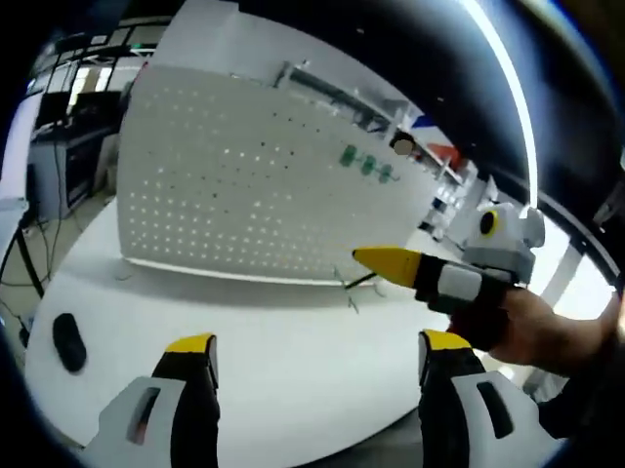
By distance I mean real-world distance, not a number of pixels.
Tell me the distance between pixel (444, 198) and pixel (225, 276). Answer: 4534 mm
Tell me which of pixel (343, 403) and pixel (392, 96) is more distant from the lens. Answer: pixel (392, 96)
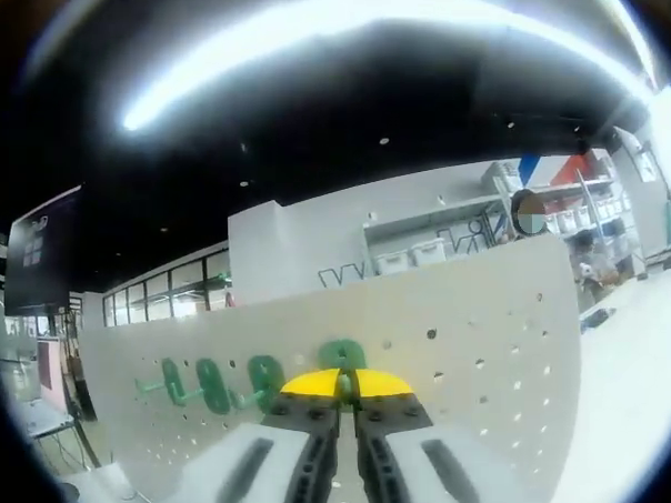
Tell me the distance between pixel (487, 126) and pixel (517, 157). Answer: 1054 mm
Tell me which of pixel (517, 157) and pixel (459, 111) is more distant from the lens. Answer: pixel (517, 157)
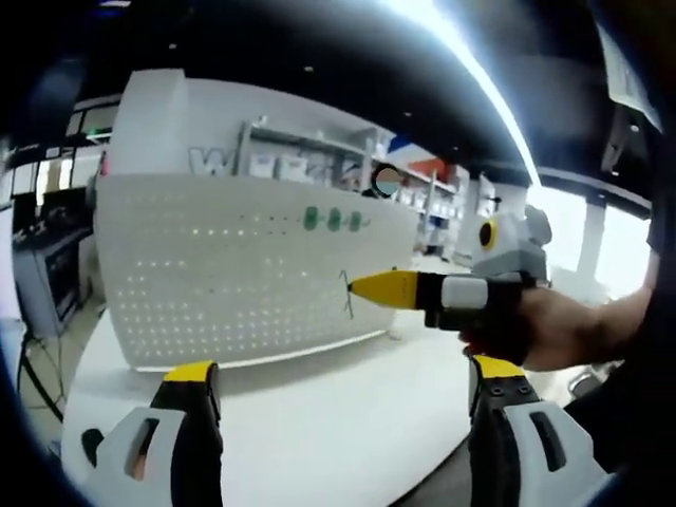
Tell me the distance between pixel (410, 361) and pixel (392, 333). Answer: 137 mm
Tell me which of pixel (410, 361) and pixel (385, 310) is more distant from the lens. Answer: pixel (385, 310)
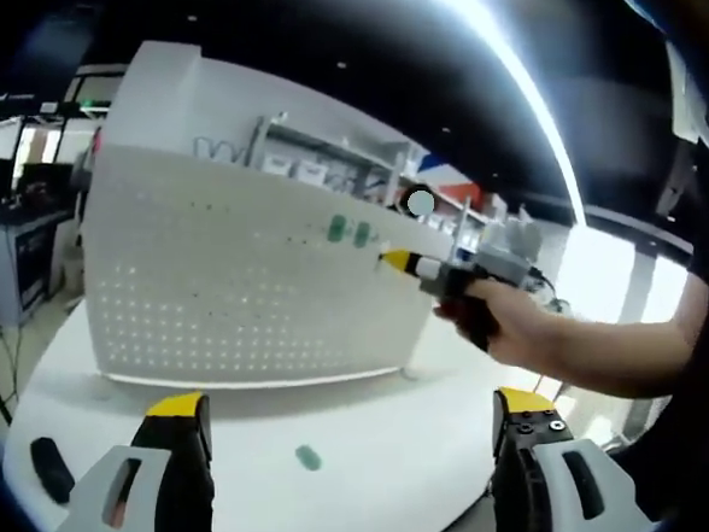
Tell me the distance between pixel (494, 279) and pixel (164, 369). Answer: 491 mm
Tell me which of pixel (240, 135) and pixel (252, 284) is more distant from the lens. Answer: pixel (240, 135)
